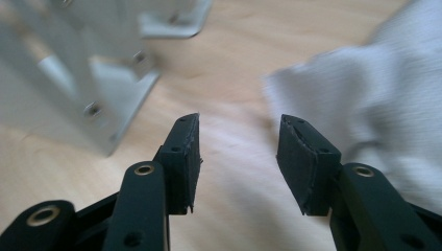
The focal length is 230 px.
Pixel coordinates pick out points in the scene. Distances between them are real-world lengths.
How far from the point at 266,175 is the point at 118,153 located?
4.02 inches

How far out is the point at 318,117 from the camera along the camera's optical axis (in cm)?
13.2

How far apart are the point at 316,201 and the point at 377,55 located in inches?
3.28

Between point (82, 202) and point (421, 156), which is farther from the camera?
point (82, 202)

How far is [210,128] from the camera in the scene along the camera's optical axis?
0.534ft

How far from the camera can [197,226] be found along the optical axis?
0.414ft

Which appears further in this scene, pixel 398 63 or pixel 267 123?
pixel 267 123

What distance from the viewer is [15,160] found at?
165 mm

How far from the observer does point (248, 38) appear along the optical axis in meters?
0.218

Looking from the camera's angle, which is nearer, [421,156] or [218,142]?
[421,156]

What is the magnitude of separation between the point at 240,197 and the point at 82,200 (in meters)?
0.099

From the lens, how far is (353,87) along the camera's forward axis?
0.370 ft

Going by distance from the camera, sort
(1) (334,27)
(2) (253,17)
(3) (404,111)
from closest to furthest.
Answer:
(3) (404,111)
(1) (334,27)
(2) (253,17)

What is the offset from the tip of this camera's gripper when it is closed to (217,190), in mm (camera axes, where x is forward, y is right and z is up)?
(24, -11, -32)

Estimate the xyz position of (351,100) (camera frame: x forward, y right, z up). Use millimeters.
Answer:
(112, 64, 12)

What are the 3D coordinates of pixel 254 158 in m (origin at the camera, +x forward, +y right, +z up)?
(0.146, 0.022, -0.021)

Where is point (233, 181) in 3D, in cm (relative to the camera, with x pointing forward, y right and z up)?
(13.9, 0.8, -3.4)

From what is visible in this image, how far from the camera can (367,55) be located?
113mm

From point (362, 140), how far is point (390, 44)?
72 mm

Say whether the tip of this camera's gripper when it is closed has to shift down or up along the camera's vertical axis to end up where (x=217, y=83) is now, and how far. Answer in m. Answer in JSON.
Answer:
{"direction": "up", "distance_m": 0.041}

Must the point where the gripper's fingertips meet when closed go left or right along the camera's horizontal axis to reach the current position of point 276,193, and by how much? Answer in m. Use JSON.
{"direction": "right", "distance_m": 0.024}

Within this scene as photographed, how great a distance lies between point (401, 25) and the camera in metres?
0.144

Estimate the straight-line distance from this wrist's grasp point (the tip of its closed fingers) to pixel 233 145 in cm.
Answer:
4.1

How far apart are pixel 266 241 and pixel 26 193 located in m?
0.155

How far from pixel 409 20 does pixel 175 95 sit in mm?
168

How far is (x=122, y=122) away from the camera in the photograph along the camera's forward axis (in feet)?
0.573

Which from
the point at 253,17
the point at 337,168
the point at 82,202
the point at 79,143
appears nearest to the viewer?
the point at 337,168
